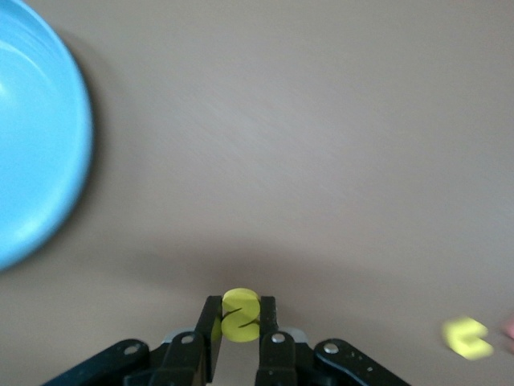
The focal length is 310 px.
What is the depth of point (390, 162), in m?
0.230
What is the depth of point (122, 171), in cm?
22.5
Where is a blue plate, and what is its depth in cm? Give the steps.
Pixel: (45, 112)
Endpoints: (46, 23), (46, 240)
Apparent span = 240 − 23 = 217 px
Actual span ≈ 14.0 cm
Distance = focal length × actual span ÷ apparent span = 310 × 14.0 ÷ 217 = 20.0 cm
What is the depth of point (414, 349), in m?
0.231
